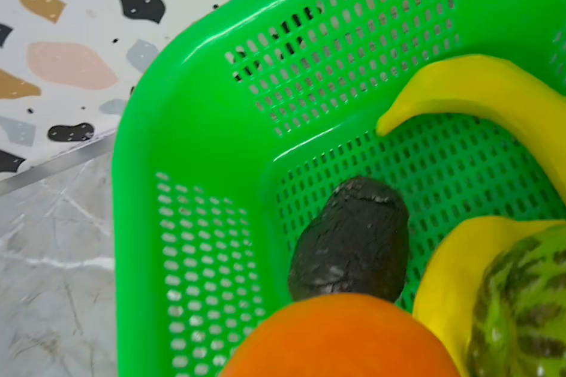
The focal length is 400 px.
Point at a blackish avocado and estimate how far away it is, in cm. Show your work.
Location: (350, 256)
Opposite edges: (299, 238), (408, 239)
Size in the image = √((408 - 299)² + (239 - 238)²) = 109 px
Physical size ≈ 5.4 cm
Depth = focal length × physical size / size in the image = 400 × 5.4 / 109 = 19.8 cm
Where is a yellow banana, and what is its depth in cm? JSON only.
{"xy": [482, 86], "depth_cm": 22.6}
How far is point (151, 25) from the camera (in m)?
0.306
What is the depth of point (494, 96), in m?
0.221
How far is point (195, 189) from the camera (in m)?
0.234
